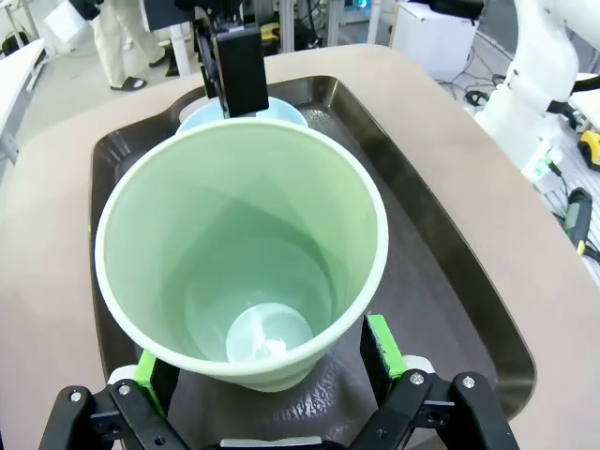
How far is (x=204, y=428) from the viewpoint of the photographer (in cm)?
19.9

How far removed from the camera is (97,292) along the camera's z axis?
229 mm

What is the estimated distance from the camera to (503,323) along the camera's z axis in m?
0.218

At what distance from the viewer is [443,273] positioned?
0.865ft

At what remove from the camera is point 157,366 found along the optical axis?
10.6cm

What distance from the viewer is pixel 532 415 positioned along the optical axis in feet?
0.644

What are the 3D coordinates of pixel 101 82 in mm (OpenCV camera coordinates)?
(-1400, -1092, 2054)

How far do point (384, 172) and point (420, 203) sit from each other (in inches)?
2.02

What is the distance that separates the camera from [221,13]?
18.8cm

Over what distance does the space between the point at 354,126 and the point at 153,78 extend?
7.119ft

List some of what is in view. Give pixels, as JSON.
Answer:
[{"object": "pale green tumbler", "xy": [245, 254]}]

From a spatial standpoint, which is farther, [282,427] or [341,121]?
[341,121]

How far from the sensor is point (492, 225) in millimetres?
295

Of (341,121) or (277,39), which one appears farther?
(277,39)

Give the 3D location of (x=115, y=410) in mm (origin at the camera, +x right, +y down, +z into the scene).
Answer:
(-53, 53, 83)

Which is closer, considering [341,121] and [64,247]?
[64,247]

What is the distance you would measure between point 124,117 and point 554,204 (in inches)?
27.91

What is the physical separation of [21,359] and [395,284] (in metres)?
0.332
